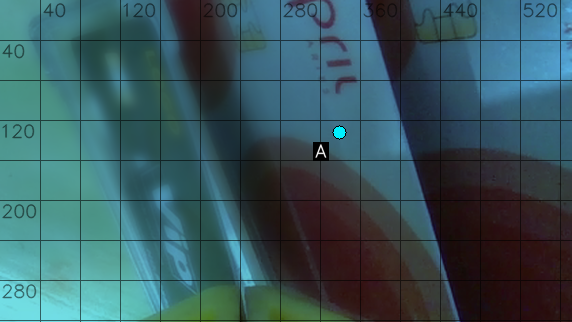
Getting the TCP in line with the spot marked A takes 1.3 centimeters right and 3.9 centimeters up.
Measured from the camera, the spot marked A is 7.2 centimeters away.
